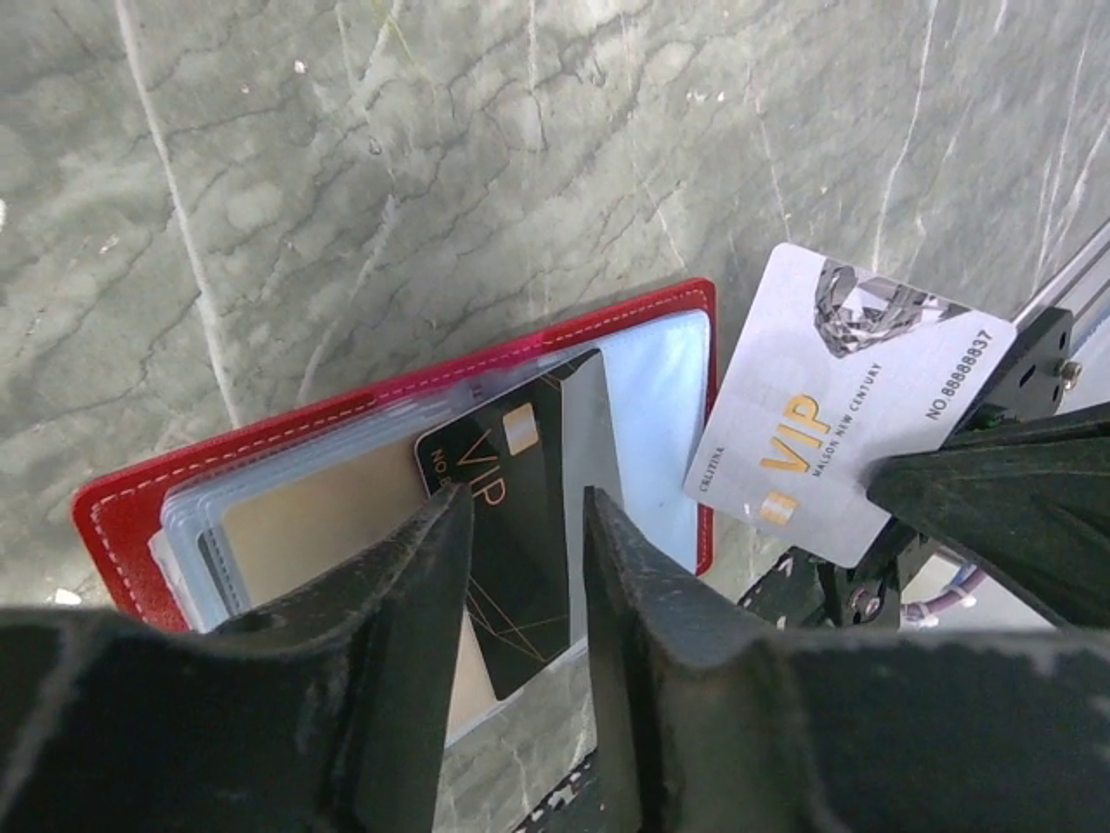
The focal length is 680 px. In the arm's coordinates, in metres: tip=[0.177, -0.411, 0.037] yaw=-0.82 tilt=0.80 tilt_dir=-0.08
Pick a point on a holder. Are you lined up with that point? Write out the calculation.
Holder: at (261, 460)
Spot straight below the gripper: (519, 481)
Error right in the picture ≈ -0.054 m
Error up in the picture ≈ 0.016 m
Picture right, in the arm's axes = (cos(yaw), sin(yaw)) = (cos(-0.82), sin(-0.82)) = (0.682, -0.731)
Picture up, in the arm's axes = (-sin(yaw), cos(yaw)) = (0.731, 0.682)
Move = error right * picture right + error up * picture up = -0.054 * (0.682, -0.731) + 0.016 * (0.731, 0.682) = (-0.025, 0.050) m
New position = tip + move = (0.177, -0.411) + (-0.025, 0.050) = (0.152, -0.361) m
Distance to move = sqrt((-0.025)^2 + 0.050^2) = 0.056 m
Lined up (within 0.02 m)? 0.056 >= 0.02, so no
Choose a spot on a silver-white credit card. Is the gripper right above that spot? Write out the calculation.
Silver-white credit card: at (833, 400)
Spot straight below the gripper: (519, 481)
Error right in the picture ≈ 0.072 m
Error up in the picture ≈ 0.015 m
Picture right, in the arm's axes = (cos(yaw), sin(yaw)) = (cos(-0.82), sin(-0.82)) = (0.682, -0.731)
Picture up, in the arm's axes = (-sin(yaw), cos(yaw)) = (0.731, 0.682)
Move = error right * picture right + error up * picture up = 0.072 * (0.682, -0.731) + 0.015 * (0.731, 0.682) = (0.060, -0.042) m
New position = tip + move = (0.177, -0.411) + (0.060, -0.042) = (0.237, -0.453) m
Distance to move = sqrt(0.060^2 + (-0.042)^2) = 0.073 m
Lined up (within 0.02 m)? 0.073 >= 0.02, so no
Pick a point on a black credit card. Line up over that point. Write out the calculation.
Black credit card: at (495, 434)
Spot straight below the gripper: (519, 481)
Error right in the picture ≈ -0.005 m
Error up in the picture ≈ 0.013 m
Picture right, in the arm's axes = (cos(yaw), sin(yaw)) = (cos(-0.82), sin(-0.82)) = (0.682, -0.731)
Picture up, in the arm's axes = (-sin(yaw), cos(yaw)) = (0.731, 0.682)
Move = error right * picture right + error up * picture up = -0.005 * (0.682, -0.731) + 0.013 * (0.731, 0.682) = (0.006, 0.013) m
New position = tip + move = (0.177, -0.411) + (0.006, 0.013) = (0.183, -0.398) m
Distance to move = sqrt(0.006^2 + 0.013^2) = 0.014 m
Lined up already (within 0.02 m)? 0.014 < 0.02, so yes
